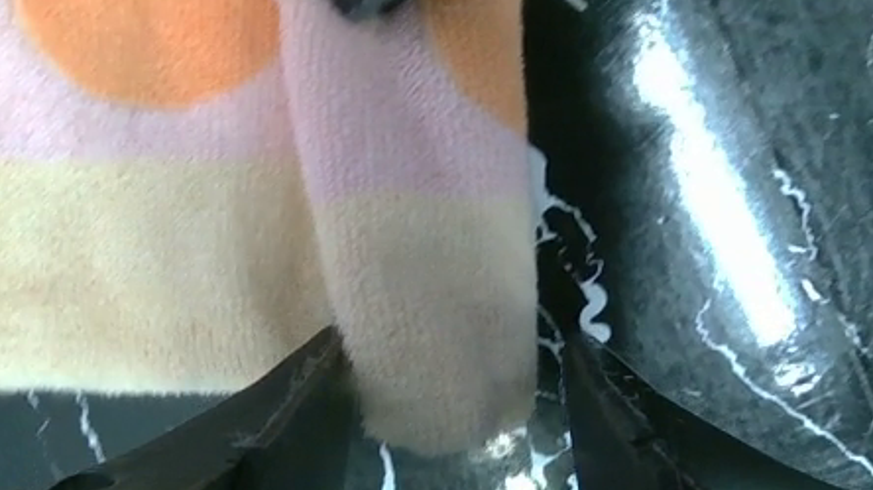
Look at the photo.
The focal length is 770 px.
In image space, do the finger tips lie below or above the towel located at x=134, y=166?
Below.
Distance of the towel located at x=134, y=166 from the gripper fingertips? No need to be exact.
7 cm.
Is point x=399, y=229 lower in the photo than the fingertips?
No.
